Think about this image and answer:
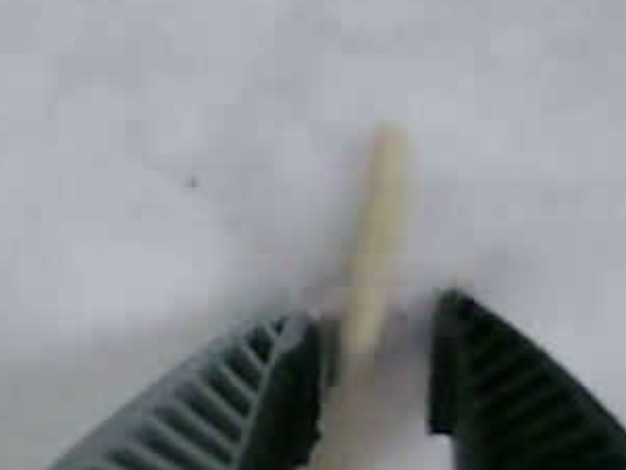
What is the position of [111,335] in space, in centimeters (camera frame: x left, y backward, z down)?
(2.6, -12.5, 1.3)

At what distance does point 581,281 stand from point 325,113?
0.041m

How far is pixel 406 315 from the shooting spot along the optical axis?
0.124m

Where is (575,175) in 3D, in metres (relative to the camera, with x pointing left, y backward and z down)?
(-0.032, -0.114, -0.007)

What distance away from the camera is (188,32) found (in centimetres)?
10.5

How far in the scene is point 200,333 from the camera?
12.5 centimetres

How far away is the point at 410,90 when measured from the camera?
108 mm

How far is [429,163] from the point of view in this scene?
0.113 metres

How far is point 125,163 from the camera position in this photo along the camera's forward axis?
0.113 meters

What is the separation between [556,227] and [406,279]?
0.020 meters

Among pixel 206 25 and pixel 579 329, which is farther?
pixel 579 329

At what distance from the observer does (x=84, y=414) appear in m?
0.131

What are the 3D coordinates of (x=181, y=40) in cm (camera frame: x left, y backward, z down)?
(1.5, -10.5, -2.2)

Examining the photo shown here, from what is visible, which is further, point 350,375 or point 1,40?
point 350,375

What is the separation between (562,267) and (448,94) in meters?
0.029

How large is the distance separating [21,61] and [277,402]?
0.048 meters

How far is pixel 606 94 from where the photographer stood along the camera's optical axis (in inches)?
4.29

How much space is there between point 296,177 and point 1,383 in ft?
0.160

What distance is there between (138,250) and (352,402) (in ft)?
0.120

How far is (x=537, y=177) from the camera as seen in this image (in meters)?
0.114
